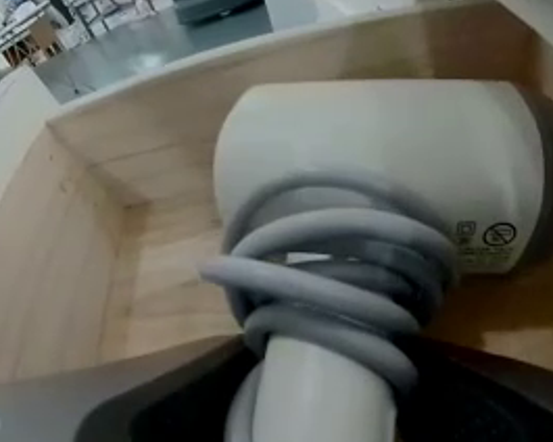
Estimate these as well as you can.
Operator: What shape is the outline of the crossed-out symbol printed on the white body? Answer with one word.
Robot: Circle
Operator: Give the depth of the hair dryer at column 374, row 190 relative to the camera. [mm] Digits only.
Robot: 84
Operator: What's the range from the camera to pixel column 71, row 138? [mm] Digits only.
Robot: 159
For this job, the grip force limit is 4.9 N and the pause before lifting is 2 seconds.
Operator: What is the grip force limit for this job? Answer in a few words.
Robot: 4.9 N
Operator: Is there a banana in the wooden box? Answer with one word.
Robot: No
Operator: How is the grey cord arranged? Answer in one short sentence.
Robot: It is coiled around the handle.
